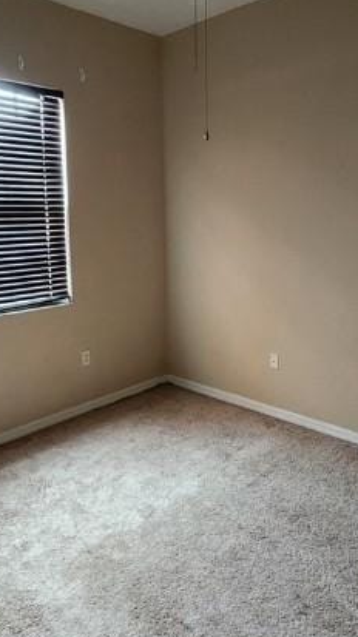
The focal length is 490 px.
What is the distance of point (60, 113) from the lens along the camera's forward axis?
3.06 m

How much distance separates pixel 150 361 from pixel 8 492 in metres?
1.66

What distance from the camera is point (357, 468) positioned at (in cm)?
274

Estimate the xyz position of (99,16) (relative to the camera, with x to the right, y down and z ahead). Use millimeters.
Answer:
(-540, -2051, 3144)

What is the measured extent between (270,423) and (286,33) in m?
2.47

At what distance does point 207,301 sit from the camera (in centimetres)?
367

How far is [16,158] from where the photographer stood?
289 centimetres

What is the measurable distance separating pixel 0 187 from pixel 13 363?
3.56 ft

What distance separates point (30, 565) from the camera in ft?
6.59

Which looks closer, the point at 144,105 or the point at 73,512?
the point at 73,512

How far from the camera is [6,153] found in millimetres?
2845

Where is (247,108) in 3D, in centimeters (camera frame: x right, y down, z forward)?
(45, -140, 315)

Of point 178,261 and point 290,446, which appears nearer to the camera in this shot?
point 290,446

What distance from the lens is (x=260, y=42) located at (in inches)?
118

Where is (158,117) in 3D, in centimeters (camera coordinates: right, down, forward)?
(-16, -156, 366)

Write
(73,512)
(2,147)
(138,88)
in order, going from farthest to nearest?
(138,88) → (2,147) → (73,512)

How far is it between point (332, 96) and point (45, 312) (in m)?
2.20

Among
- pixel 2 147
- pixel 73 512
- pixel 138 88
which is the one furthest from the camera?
pixel 138 88

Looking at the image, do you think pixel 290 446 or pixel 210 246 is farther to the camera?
pixel 210 246

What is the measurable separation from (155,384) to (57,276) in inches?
50.0

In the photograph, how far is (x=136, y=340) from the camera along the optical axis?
3.80 metres

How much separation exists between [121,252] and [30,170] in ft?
2.94

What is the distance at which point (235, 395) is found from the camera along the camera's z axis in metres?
3.62
